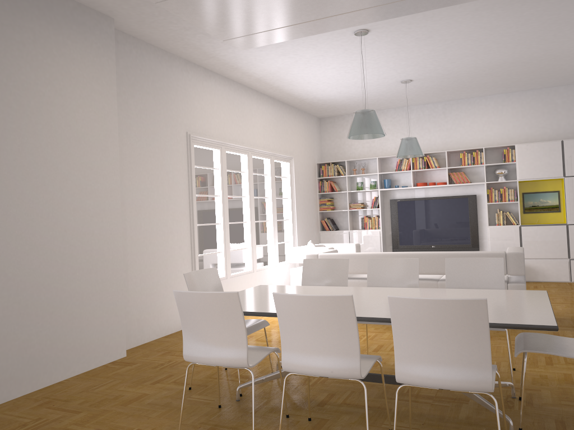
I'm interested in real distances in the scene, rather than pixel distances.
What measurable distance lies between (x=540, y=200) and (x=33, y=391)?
849 centimetres

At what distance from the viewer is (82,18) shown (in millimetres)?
4796

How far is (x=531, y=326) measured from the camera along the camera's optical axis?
264cm

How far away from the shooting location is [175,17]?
522 cm

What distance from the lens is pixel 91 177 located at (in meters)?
4.79

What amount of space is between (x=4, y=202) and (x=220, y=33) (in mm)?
2693

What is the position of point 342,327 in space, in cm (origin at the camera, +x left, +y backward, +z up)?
(-30, -269, -67)

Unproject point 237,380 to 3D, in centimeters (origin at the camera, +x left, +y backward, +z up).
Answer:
(42, -417, -148)

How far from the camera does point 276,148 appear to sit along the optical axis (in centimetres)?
890

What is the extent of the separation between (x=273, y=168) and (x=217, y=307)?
5921 mm

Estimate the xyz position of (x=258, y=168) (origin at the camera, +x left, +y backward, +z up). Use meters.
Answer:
(0.48, -8.37, 0.60)

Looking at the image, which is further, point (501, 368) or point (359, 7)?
point (359, 7)

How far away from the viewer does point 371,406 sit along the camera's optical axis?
3.47 metres

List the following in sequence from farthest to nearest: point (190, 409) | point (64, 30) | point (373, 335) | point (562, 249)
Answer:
point (562, 249)
point (373, 335)
point (64, 30)
point (190, 409)

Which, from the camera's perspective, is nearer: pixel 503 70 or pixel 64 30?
pixel 64 30

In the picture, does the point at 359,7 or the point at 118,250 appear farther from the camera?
the point at 118,250

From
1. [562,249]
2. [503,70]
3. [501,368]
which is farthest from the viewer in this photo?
[562,249]

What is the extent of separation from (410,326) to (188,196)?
4.45 meters

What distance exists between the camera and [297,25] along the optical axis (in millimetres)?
5128

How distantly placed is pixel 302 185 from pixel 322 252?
341cm

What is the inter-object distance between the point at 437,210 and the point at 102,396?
744 centimetres

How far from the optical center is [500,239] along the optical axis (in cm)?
906

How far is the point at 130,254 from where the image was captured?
5.47m
